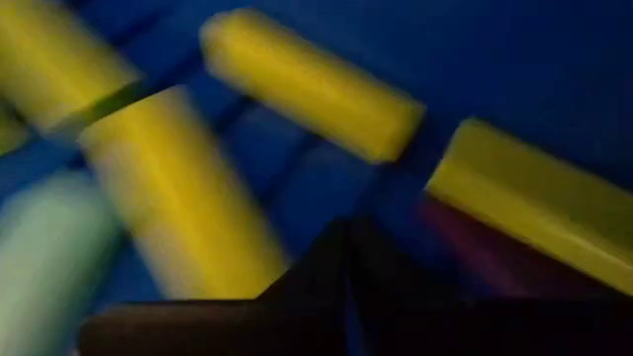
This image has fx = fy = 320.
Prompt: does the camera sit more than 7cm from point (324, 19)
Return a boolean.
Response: true

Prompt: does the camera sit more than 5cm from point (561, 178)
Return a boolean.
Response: true

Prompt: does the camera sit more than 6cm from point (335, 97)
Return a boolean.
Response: true

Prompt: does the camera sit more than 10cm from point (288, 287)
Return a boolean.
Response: false

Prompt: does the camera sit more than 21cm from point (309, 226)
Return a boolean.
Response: false

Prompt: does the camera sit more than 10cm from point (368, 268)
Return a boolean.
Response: false

